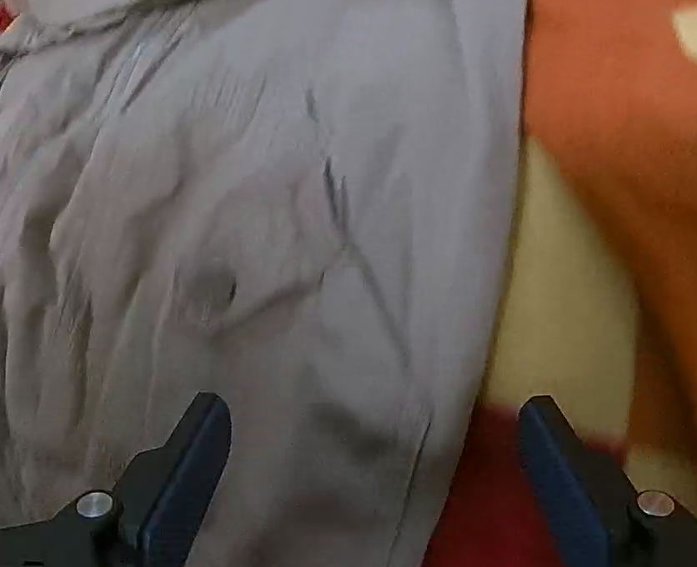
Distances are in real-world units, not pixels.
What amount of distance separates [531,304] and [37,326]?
17.3cm

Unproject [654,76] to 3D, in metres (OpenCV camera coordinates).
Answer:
(0.102, -0.069, 0.139)

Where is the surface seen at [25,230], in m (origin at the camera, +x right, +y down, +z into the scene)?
(-0.133, -0.021, 0.180)

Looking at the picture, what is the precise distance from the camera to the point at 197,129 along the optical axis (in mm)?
187

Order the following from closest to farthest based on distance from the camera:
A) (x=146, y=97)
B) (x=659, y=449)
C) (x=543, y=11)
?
(x=659, y=449), (x=543, y=11), (x=146, y=97)

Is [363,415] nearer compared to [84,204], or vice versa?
[363,415]

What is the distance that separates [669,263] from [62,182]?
0.225 metres

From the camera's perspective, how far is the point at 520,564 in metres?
0.120

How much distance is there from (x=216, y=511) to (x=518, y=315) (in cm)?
10.5

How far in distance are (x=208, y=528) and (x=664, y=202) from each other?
16.5cm

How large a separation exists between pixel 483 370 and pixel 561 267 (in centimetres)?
3.6

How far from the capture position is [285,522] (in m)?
0.132

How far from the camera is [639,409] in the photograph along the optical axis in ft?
0.380

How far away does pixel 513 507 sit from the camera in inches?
4.87

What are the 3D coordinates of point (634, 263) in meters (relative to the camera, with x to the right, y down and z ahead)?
(0.078, -0.005, 0.126)

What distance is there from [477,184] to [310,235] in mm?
52

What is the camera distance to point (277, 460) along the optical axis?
138 mm

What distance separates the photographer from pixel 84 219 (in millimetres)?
183

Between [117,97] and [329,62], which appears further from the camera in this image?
[117,97]

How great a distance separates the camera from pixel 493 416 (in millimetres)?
131

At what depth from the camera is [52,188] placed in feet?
0.624

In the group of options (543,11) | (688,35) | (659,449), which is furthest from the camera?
(543,11)
